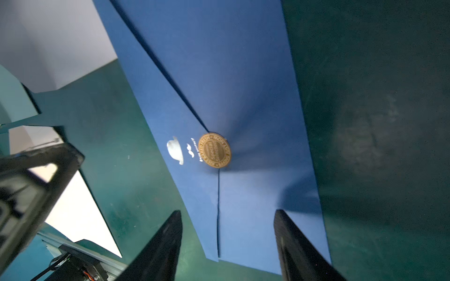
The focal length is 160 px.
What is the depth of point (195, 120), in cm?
10.8
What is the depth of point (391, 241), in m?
0.086
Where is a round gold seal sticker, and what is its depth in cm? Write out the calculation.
Location: (215, 150)
Edges: (208, 133), (221, 167)
Size in pixels = √((221 − 208)² + (167 − 133)²) = 36 px
Actual size ≈ 2.6 cm
Depth = focal length × actual size / size in pixels = 160 × 2.6 / 36 = 11.6 cm
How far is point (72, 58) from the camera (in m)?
0.137
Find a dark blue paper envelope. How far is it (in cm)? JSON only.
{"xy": [219, 72], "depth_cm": 9.0}
